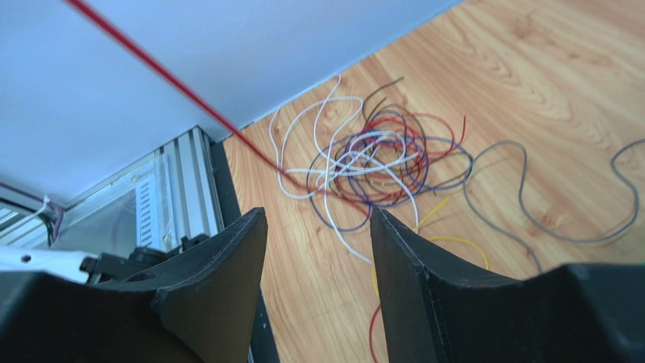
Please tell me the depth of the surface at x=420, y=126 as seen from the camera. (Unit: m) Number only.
0.388
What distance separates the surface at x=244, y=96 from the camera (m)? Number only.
0.528
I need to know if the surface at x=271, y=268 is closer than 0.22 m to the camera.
no
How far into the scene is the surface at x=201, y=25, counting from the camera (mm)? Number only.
429
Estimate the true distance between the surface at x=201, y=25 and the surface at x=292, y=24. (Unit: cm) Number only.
12.4
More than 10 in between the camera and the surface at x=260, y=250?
no
